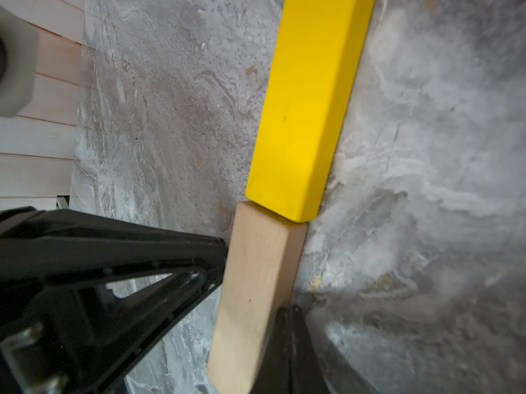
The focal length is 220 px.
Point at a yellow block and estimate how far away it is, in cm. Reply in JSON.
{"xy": [323, 26], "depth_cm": 7.1}
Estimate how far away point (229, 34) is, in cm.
12.2
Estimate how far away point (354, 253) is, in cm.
8.2
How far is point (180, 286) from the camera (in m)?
0.102
